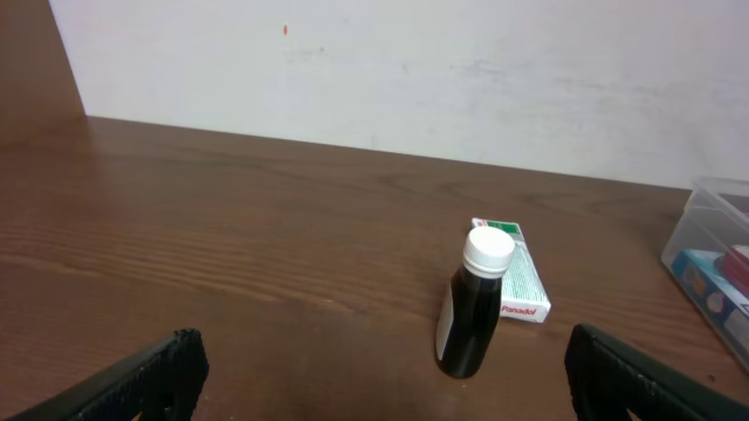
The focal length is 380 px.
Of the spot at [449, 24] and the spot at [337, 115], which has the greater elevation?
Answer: The spot at [449, 24]
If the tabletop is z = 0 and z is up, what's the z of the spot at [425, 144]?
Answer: Around 2.2 cm
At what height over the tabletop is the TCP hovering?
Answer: Around 16.7 cm
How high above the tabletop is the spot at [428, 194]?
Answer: Around 0.0 cm
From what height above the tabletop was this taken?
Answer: Around 24.6 cm
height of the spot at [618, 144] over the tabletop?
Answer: Around 6.0 cm
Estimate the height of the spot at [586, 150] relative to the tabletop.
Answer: Around 4.5 cm
